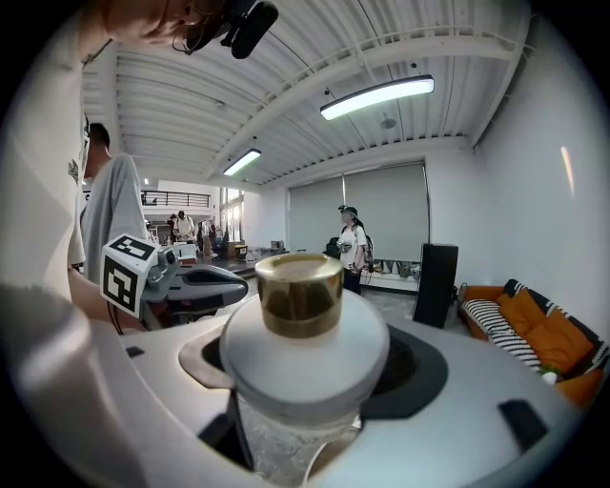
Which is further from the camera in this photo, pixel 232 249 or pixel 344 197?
pixel 232 249

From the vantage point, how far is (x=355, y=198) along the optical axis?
318.2 cm

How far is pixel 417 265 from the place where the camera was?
247.3 centimetres

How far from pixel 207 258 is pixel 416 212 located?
704.2 centimetres

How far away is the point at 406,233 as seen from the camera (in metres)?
2.594

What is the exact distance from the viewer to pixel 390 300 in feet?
7.686

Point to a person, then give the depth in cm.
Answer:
(353, 243), 186.8 cm

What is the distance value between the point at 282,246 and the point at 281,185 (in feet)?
6.244

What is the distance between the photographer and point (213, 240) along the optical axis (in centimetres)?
600.8

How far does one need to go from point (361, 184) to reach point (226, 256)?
562.4 cm

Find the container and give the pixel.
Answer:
[303, 329]

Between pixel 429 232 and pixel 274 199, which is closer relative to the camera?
pixel 429 232

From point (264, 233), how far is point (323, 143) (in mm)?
3487

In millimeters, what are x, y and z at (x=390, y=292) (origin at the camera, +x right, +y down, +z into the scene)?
(1749, 1007, 2686)

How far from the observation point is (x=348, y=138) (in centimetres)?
233.2

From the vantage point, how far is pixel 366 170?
292.7 cm

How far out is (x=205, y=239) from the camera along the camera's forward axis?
5932 millimetres

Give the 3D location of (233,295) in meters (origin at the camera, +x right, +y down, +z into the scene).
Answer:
(-0.104, 0.073, 0.184)

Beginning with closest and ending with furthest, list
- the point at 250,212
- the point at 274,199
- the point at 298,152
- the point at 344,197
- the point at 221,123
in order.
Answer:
the point at 221,123
the point at 298,152
the point at 344,197
the point at 274,199
the point at 250,212
